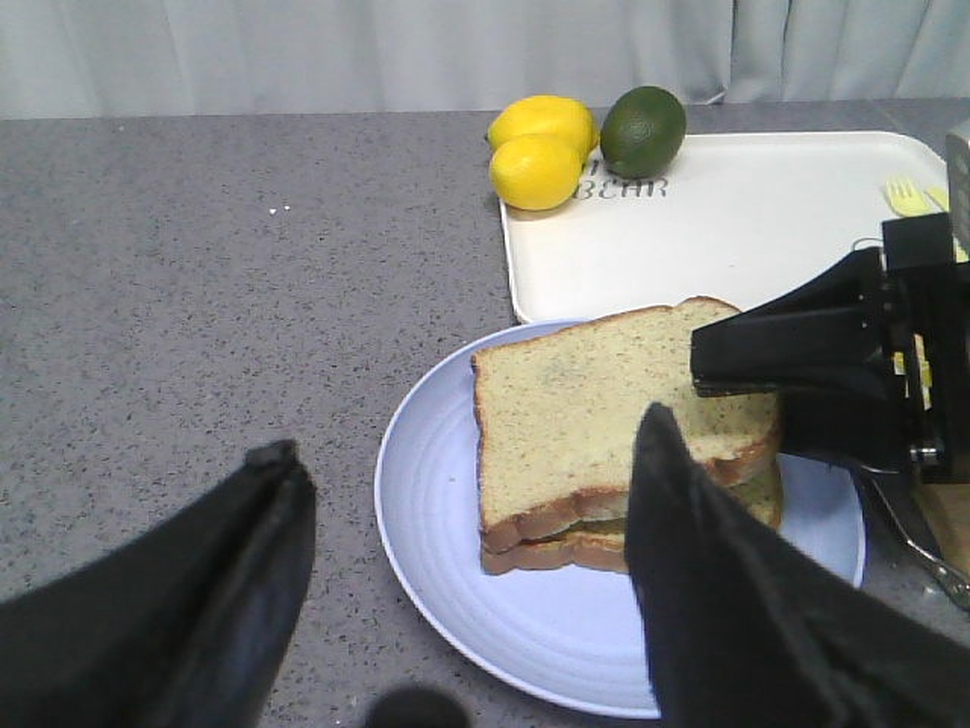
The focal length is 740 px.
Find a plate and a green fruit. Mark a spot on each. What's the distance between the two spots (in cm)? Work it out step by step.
Plate: at (441, 502), depth ≈ 36.7 cm
Green fruit: at (644, 128), depth ≈ 58.9 cm
Gap across the image ≈ 28.5 cm
Depth gap = 58.9 - 36.7 = 22.2 cm
Total distance = √(gap across the image² + depth gap²) = √(28.5² + 22.2²) = 36.1 cm
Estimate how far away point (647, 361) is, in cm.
37.1
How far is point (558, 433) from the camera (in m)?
0.339
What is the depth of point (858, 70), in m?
0.745
